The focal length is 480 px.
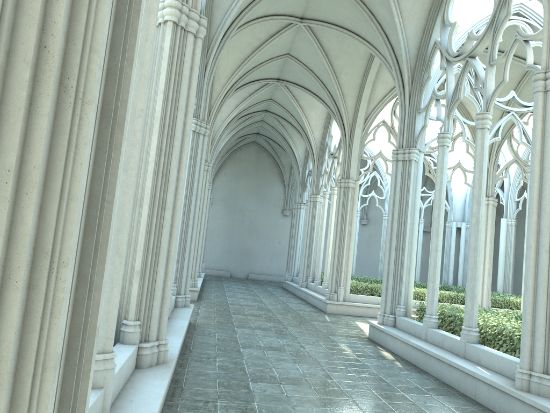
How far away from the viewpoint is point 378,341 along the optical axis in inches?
380

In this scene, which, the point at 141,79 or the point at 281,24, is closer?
the point at 141,79

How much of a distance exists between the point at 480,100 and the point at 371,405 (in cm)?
767

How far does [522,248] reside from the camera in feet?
84.7

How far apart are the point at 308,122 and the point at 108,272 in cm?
1612

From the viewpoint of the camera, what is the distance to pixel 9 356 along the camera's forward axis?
42.5 inches

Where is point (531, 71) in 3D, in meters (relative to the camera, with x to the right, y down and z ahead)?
(7.43, -3.90, 13.79)

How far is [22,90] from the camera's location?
1.10m

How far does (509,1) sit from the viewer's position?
23.4 ft

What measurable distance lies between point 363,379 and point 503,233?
16148 millimetres

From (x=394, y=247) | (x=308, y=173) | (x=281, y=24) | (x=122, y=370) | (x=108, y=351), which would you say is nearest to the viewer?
(x=108, y=351)

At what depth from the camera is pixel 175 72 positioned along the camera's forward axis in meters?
4.94

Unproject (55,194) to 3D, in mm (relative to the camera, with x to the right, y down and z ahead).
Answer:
(-536, -28, 1163)

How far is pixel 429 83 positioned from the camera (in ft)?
33.7

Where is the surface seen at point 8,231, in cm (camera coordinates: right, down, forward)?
(-61, 6, 109)

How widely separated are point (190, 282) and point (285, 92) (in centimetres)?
799

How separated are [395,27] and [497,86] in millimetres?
3516

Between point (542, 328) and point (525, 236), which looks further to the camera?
point (525, 236)

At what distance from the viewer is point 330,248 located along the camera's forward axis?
16.3 m

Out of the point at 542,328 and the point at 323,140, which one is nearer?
the point at 542,328

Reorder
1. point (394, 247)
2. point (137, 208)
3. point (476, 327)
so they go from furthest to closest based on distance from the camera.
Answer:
1. point (394, 247)
2. point (476, 327)
3. point (137, 208)

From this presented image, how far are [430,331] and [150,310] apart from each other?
17.3 ft

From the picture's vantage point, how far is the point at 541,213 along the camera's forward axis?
18.0 feet
